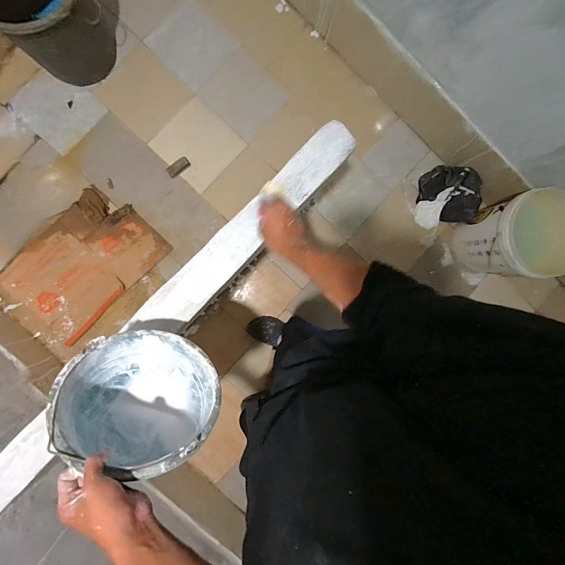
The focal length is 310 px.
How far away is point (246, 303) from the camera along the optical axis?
1.386 metres

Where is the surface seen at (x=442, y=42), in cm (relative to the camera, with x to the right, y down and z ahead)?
(54.7, -82.1, 107.0)

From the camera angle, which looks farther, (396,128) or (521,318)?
(396,128)

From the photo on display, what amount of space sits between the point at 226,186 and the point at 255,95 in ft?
1.624

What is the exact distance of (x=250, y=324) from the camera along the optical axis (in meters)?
1.351

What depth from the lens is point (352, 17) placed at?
1.264 meters

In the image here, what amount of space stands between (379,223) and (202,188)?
2.640ft

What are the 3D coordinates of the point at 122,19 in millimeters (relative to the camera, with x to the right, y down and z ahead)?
(-678, -1111, 1322)

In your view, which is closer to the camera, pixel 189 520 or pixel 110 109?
pixel 189 520

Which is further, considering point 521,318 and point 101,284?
point 101,284

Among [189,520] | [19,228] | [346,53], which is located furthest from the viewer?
[346,53]

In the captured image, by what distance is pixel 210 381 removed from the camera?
1.895 feet

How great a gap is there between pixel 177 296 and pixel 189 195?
76.5 cm

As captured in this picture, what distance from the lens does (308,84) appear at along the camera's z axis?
1.467 meters

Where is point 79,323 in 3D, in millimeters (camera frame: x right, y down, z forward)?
(-834, 167, 1288)

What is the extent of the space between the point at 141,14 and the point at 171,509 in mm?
1969

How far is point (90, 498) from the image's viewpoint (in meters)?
0.380

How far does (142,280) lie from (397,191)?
118.6cm

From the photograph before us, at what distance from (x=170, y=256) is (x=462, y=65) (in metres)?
1.355

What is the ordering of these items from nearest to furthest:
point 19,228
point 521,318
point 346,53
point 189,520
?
point 521,318 < point 189,520 < point 19,228 < point 346,53

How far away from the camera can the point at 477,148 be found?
129.7 cm

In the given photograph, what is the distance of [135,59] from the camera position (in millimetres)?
1355

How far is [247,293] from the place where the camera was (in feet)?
4.536
